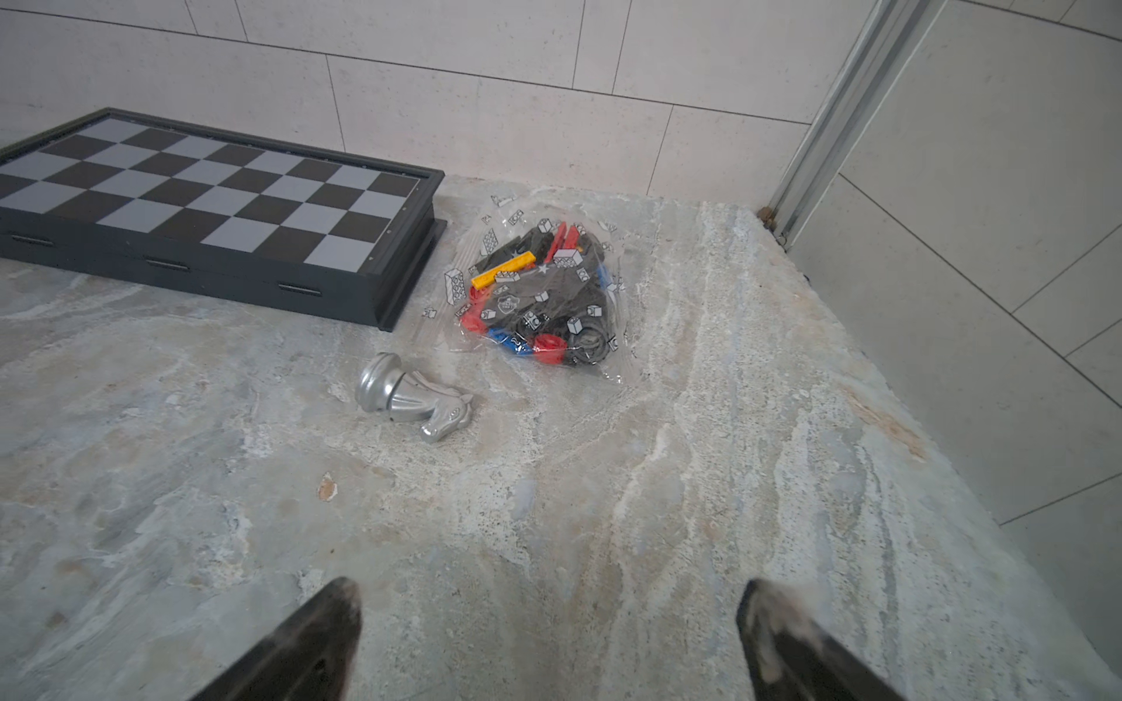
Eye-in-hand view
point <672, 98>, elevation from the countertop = 7.4 centimetres.
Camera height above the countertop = 17.3 centimetres.
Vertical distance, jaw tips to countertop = 6.9 centimetres.
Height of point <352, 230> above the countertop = 3.7 centimetres.
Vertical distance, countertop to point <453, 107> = 4.4 centimetres.
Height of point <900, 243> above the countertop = 3.5 centimetres.
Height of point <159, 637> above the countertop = 0.0 centimetres.
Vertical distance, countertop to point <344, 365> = 0.0 centimetres.
